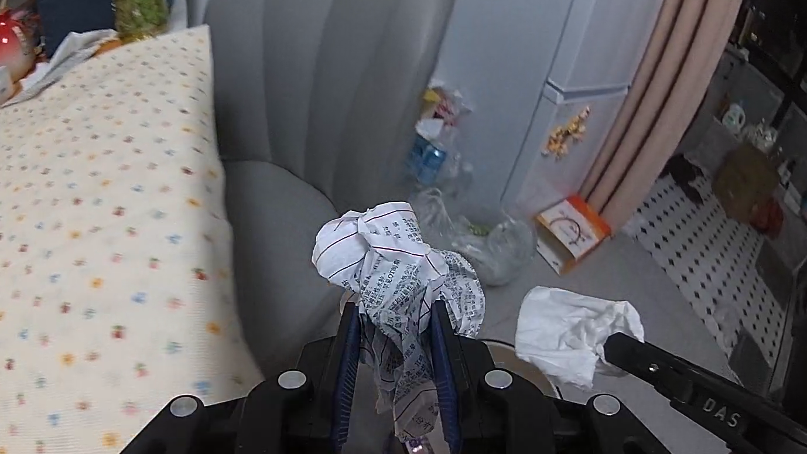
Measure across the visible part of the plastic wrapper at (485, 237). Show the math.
Physical size ≈ 34.3 cm
Opposite edges: (421, 191), (524, 266)
Size in pixels = √((524 - 421)² + (266 - 191)²) = 127 px
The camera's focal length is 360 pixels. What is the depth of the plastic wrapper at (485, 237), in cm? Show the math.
Depth = focal length × physical size / size in pixels = 360 × 34.3 / 127 = 97.2 cm
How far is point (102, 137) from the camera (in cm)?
23.0
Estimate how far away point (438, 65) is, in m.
1.102
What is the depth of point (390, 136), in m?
0.410
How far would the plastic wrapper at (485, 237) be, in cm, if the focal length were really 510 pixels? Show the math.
Depth = focal length × physical size / size in pixels = 510 × 34.3 / 127 = 137.7 cm
